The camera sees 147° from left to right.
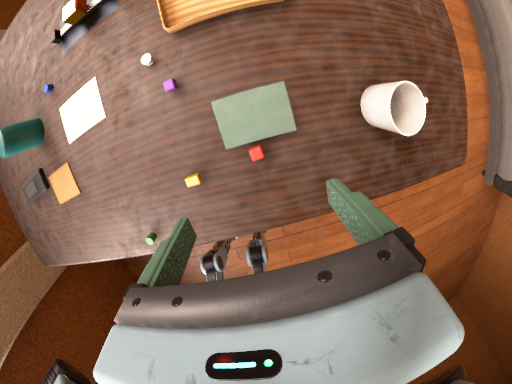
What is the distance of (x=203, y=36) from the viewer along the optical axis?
264 mm

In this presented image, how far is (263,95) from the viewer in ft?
1.01

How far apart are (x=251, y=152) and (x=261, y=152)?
1.7 cm

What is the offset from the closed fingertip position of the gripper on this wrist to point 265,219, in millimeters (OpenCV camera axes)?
(18, 43, 258)

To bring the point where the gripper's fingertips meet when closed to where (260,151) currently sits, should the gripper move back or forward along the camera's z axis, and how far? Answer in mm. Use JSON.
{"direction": "forward", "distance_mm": 178}

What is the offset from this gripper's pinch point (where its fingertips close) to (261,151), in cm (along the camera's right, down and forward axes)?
(0.8, -8.3, 17.9)

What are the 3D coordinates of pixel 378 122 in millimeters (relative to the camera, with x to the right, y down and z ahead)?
(210, -119, 282)

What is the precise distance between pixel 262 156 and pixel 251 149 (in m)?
0.02

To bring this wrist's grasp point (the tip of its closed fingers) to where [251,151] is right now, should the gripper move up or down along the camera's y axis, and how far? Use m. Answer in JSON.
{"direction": "up", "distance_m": 0.083}

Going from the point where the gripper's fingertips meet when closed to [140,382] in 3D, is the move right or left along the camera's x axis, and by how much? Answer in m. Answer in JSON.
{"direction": "left", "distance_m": 0.033}

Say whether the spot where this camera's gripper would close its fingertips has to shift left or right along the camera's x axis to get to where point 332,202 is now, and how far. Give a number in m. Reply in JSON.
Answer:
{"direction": "right", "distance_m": 0.054}

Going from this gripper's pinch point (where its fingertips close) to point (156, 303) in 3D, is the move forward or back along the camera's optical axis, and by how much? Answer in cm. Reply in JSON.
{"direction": "back", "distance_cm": 9.3}

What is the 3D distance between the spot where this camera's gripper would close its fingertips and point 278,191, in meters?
0.24

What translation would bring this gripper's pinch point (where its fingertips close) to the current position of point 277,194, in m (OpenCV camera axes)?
(0.041, -0.009, 0.235)

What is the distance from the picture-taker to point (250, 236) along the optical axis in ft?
4.50

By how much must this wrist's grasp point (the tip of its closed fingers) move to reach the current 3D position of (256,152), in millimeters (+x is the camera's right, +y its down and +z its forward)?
(0, -81, 179)

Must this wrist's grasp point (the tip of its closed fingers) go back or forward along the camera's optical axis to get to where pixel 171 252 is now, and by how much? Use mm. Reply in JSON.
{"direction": "back", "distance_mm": 37}

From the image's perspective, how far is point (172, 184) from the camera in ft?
1.23

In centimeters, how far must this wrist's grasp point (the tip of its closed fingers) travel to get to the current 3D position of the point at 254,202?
24.1

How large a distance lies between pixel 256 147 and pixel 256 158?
19 millimetres
